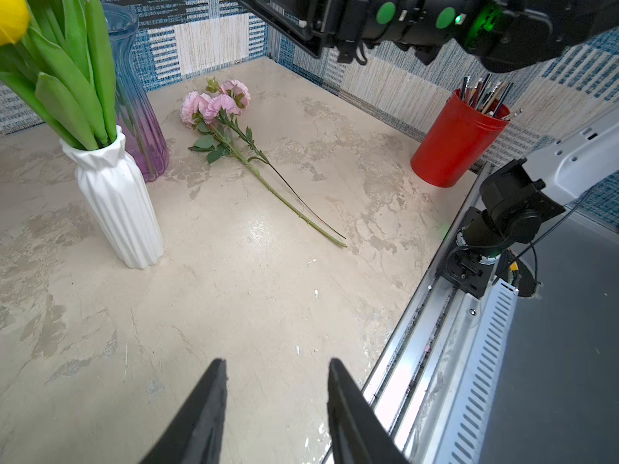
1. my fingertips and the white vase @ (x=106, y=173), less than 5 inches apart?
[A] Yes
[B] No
[B]
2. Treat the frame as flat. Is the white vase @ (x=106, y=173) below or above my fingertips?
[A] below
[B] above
[B]
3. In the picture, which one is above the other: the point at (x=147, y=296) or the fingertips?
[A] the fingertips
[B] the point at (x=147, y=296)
[B]
